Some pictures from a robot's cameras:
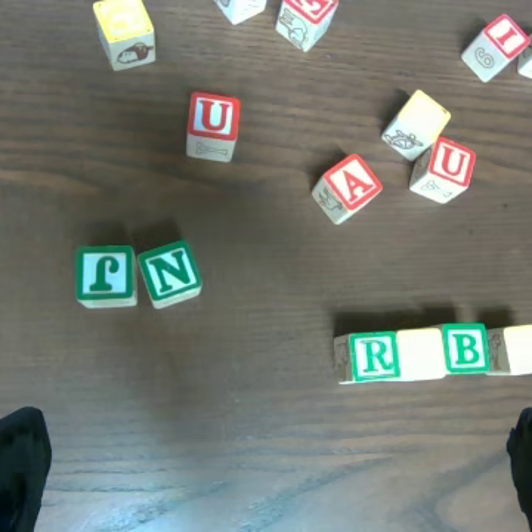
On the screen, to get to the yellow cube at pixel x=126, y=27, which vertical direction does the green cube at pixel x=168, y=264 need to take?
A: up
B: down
A: up

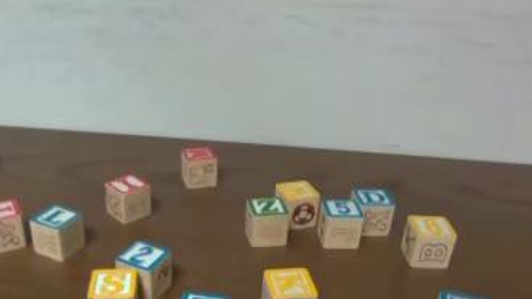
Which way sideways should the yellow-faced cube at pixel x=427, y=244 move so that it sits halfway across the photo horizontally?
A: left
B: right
A: left

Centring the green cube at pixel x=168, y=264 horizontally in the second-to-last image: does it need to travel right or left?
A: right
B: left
A: right

